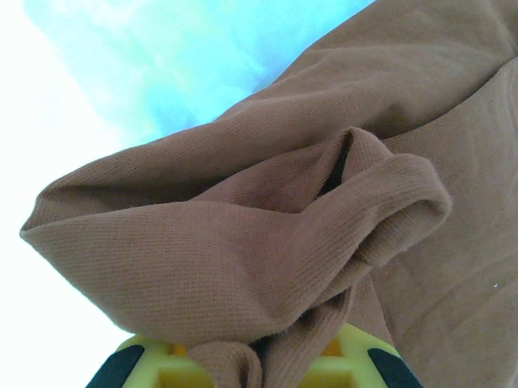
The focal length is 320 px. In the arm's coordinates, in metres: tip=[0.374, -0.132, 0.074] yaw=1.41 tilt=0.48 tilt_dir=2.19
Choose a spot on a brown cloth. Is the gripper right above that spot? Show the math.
Brown cloth: pixel (231, 238)
Where the gripper would land: (211, 253)
Error right in the picture ≈ -0.011 m, after correcting for the viewing angle (in raw pixels, the point is right of the landing spot)
Error up in the picture ≈ 0.027 m
Picture right, in the arm's axes = (cos(yaw), sin(yaw)) = (cos(1.41), sin(1.41)) = (0.160, 0.987)
Picture up, in the arm's axes = (-sin(yaw), cos(yaw)) = (-0.987, 0.160)
Move = error right × picture right + error up × picture up = -0.011 × (0.160, 0.987) + 0.027 × (-0.987, 0.160) = (-0.028, -0.007) m
New position = tip + move = (0.374, -0.132) + (-0.028, -0.007) = (0.346, -0.139) m
Length of the move = √((-0.028)² + (-0.007)²) = 0.029 m
Lined up (within 0.02 m)? 0.029 ≥ 0.02, so no
